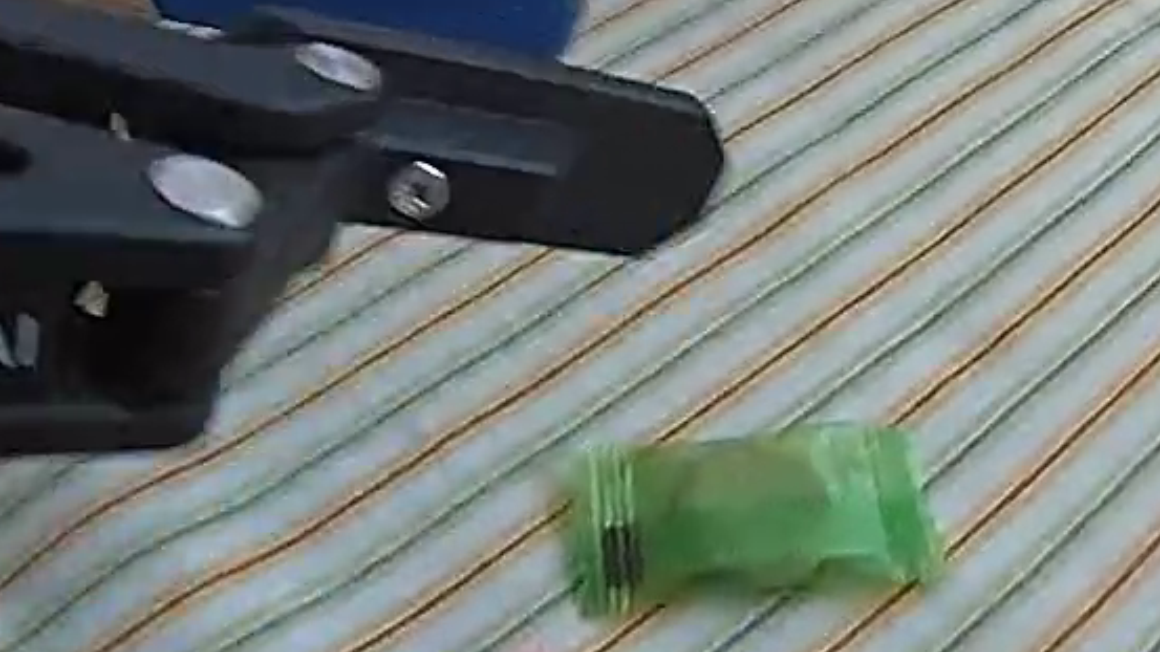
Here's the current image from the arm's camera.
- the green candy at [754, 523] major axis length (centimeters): 4.9
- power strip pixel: Not in the image
